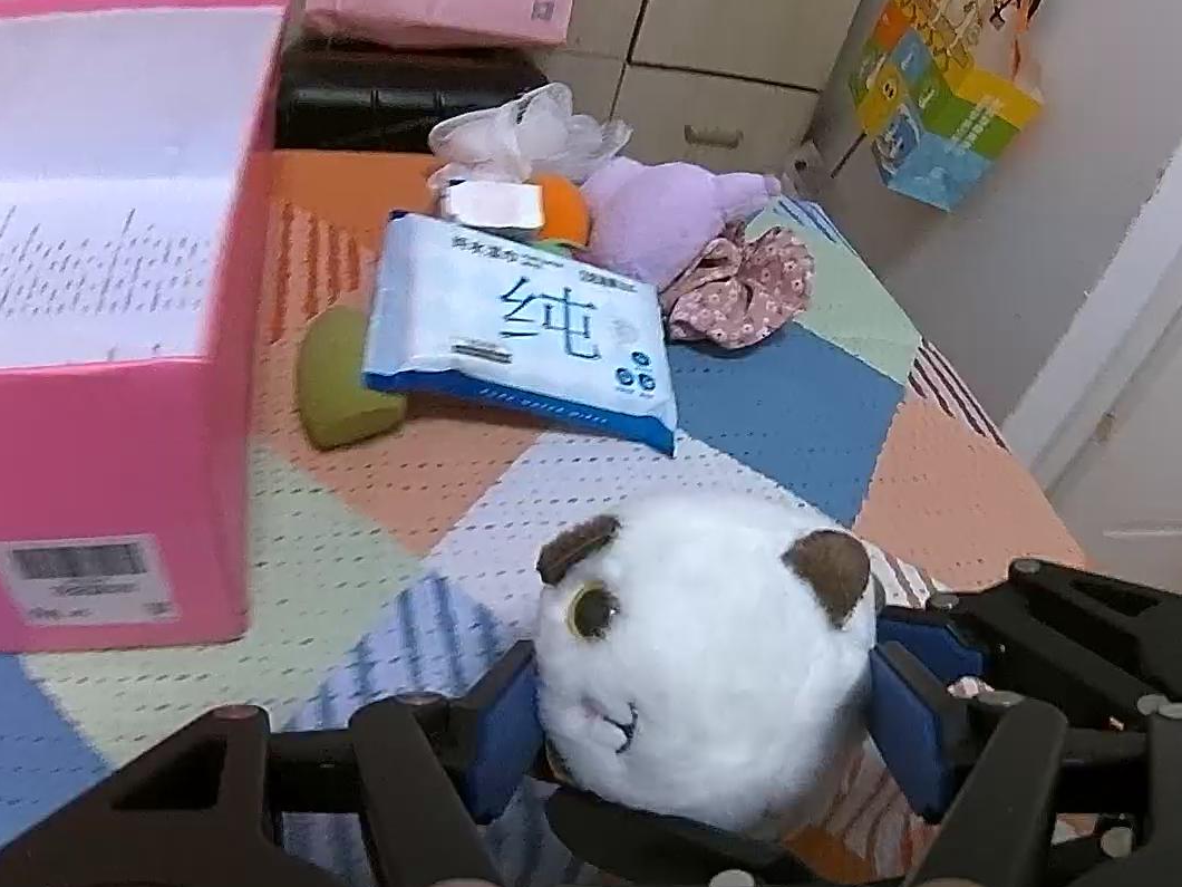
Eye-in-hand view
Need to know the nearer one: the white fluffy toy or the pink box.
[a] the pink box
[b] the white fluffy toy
b
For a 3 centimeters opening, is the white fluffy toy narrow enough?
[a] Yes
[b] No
b
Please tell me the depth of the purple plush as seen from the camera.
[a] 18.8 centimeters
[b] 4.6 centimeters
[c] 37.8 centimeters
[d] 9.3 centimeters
c
